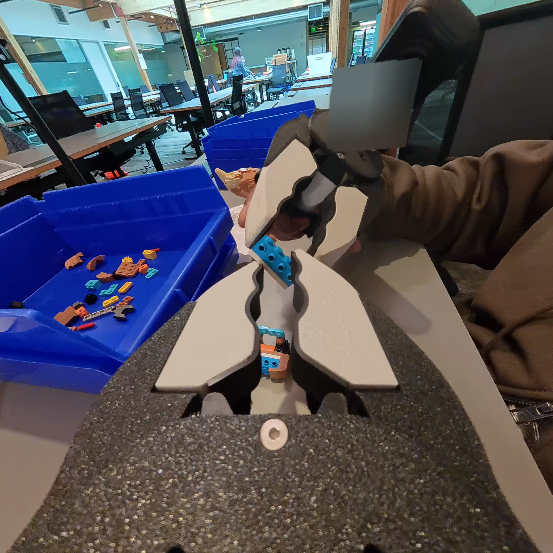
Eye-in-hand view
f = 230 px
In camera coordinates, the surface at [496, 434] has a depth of 0.177 metres.
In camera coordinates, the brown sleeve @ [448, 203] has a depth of 0.301 metres.
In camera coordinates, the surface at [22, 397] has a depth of 0.241 metres.
